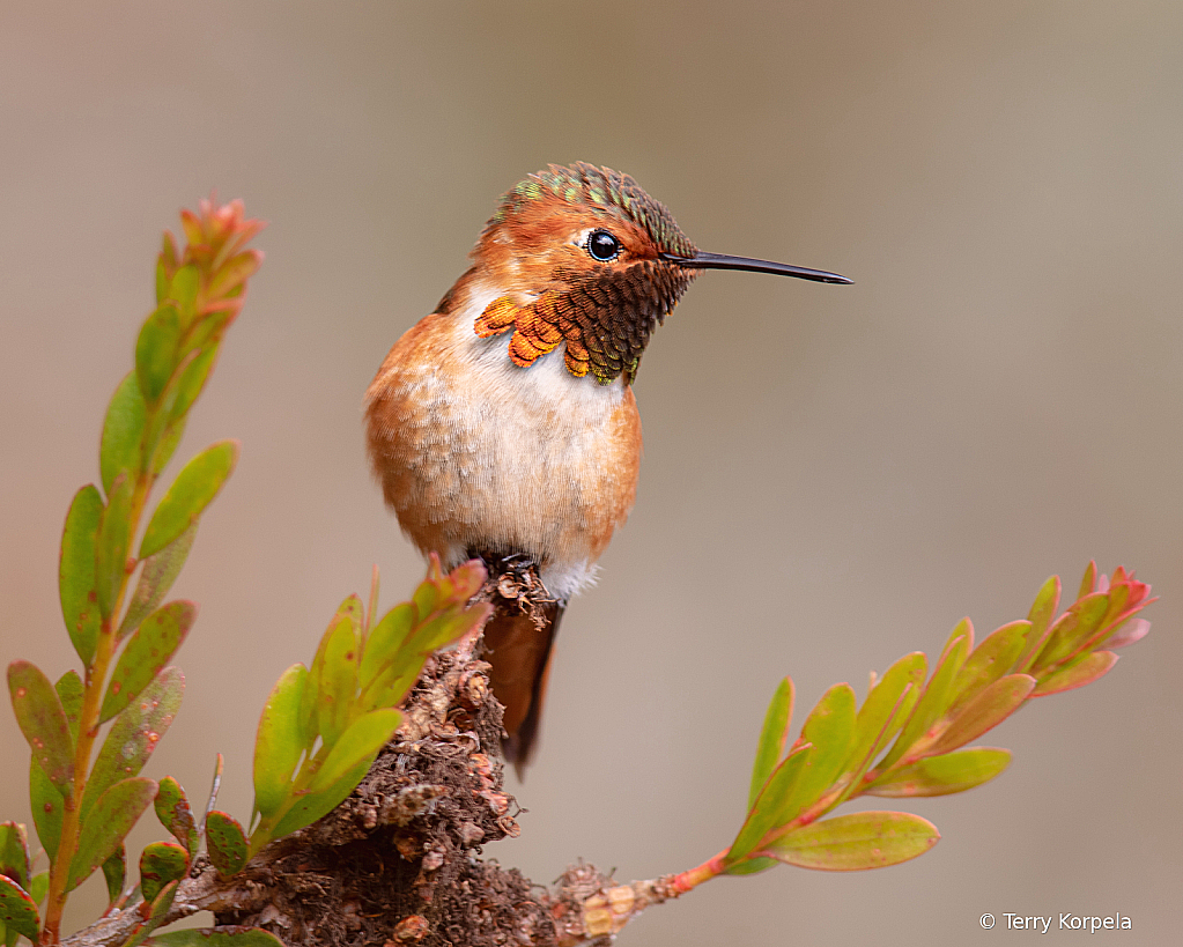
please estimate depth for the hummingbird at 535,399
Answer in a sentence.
The depth at the hummingbird at 535,399 is 13.2 cm.
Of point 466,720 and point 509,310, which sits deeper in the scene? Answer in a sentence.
Between point 466,720 and point 509,310, the object deeper in the scene is point 509,310.
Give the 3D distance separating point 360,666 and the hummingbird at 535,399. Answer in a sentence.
The straight-line distance between point 360,666 and the hummingbird at 535,399 is 5.0 cm.
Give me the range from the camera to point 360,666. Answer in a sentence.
Seen from the camera, point 360,666 lies at a depth of 8.6 cm.
